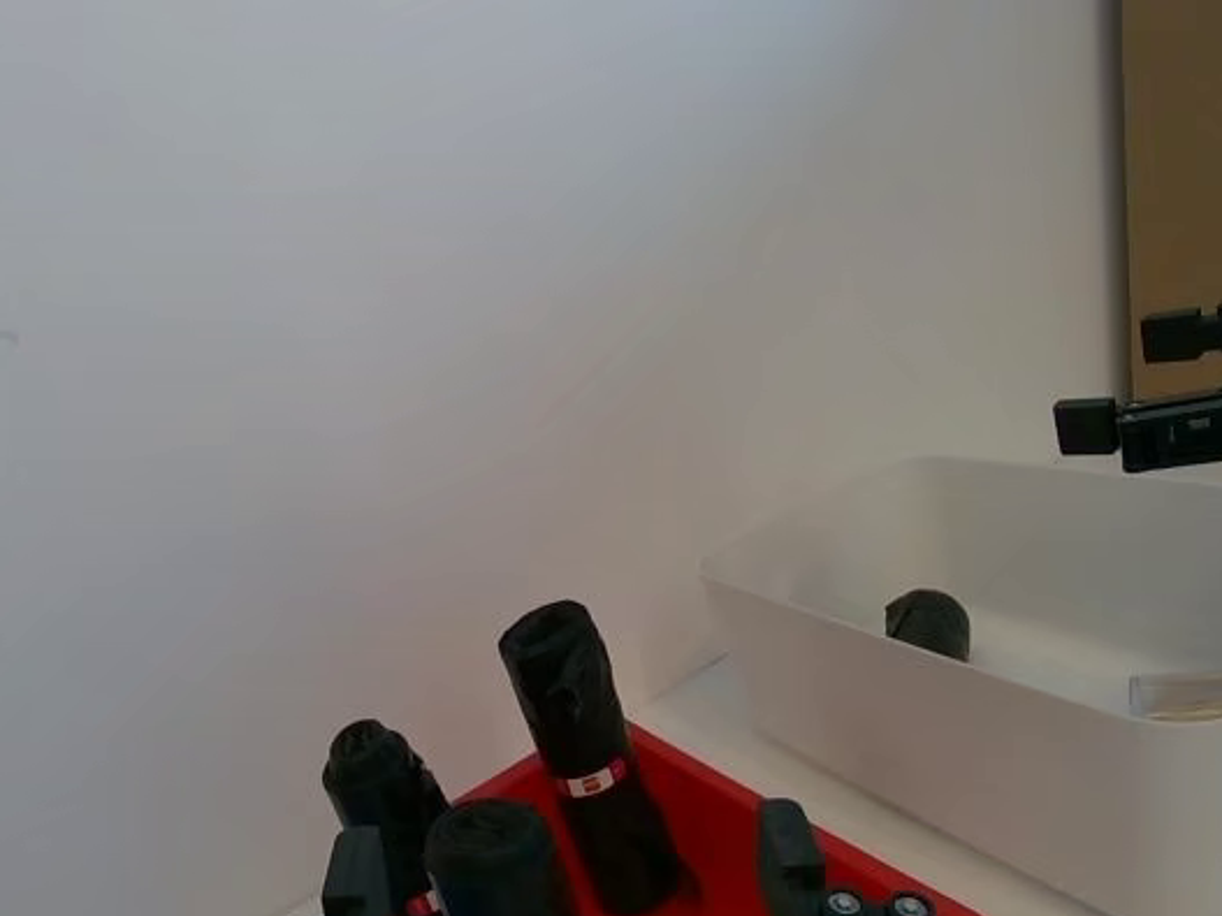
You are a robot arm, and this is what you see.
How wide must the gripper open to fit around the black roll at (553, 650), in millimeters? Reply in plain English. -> The real-world width of the black roll at (553, 650) is close to 38 mm.
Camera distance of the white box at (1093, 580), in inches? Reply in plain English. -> The white box at (1093, 580) appears at a camera distance of 20.6 in.
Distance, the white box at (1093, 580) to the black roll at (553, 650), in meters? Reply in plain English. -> The vector from the white box at (1093, 580) to the black roll at (553, 650) has a length of 0.341 m.
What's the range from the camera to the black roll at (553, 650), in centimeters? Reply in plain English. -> The estimated depth of the black roll at (553, 650) from the camera is 39.3 cm.
